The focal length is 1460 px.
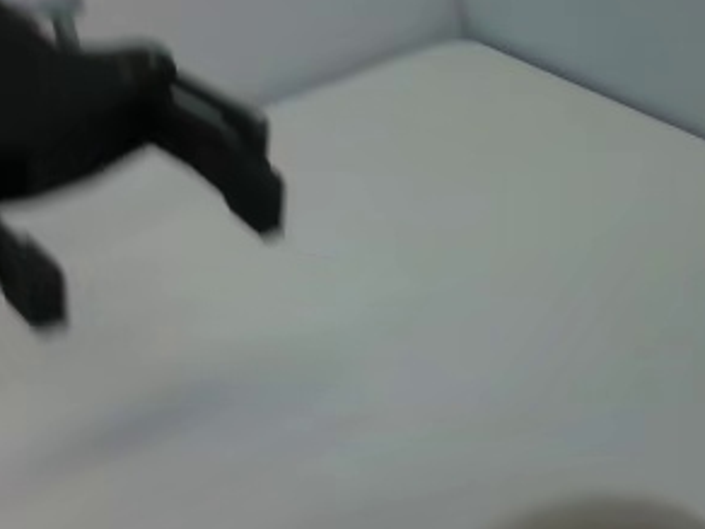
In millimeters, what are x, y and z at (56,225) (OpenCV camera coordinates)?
(-159, -21, 818)

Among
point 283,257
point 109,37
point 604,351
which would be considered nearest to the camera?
point 604,351

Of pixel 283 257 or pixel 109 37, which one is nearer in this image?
pixel 283 257

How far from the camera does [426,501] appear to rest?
0.52m

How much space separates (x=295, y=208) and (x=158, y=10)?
22.1 centimetres

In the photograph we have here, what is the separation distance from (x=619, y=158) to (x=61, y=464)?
0.31m

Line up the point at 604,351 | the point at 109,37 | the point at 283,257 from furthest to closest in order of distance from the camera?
the point at 109,37
the point at 283,257
the point at 604,351

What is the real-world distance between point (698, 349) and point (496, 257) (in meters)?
0.13

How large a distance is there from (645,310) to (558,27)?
0.947 feet

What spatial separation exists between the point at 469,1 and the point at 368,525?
508mm

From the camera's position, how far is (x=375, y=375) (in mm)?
604

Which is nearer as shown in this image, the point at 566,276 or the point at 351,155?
the point at 566,276

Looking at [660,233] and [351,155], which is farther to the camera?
[351,155]

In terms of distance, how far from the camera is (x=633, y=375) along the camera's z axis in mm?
560

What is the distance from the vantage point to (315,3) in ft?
3.15

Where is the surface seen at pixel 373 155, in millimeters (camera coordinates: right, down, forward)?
(11, -60, 809)

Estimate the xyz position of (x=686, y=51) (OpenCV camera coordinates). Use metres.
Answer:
(0.168, -0.107, 0.723)

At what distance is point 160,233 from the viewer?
779 millimetres

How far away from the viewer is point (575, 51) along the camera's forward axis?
834 mm

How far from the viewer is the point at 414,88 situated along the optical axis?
89.1 centimetres

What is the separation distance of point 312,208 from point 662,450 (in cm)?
29.8

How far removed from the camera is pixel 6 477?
600mm

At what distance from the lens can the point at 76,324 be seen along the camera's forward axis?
707mm
